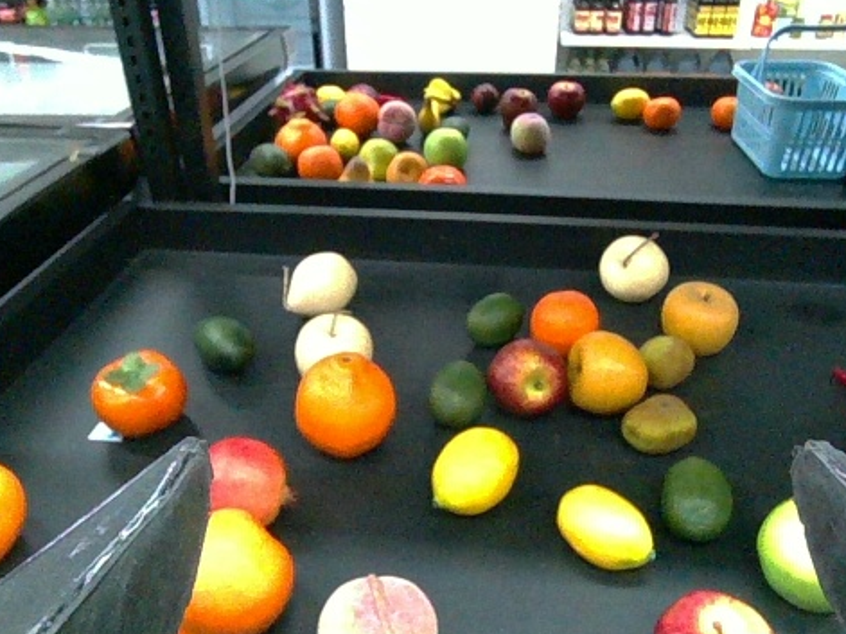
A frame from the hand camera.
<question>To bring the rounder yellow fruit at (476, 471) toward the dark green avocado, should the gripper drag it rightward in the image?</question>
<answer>yes</answer>
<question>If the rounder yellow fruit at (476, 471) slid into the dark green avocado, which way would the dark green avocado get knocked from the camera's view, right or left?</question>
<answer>right</answer>
